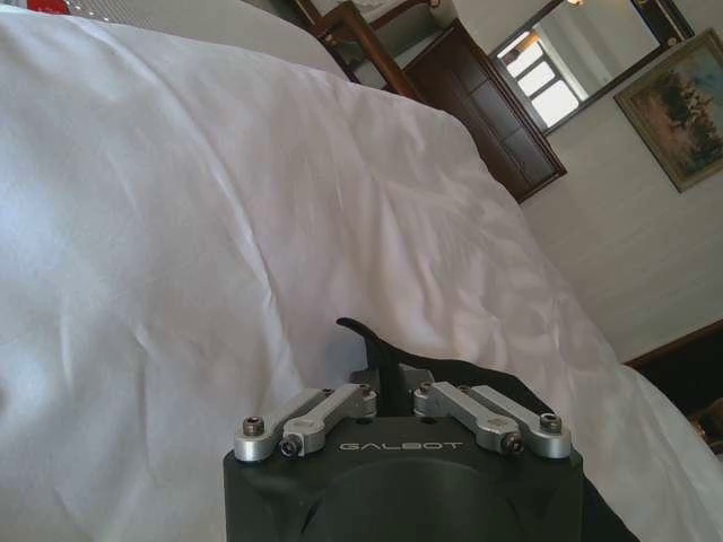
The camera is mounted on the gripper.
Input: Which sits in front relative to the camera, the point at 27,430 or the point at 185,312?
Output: The point at 27,430.
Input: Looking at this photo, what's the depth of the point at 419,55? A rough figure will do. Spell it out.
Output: Two hundred eighty-one centimetres.
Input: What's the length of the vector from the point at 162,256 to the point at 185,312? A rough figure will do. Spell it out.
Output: Two centimetres.
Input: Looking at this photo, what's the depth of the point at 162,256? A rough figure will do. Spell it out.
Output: Fifteen centimetres.
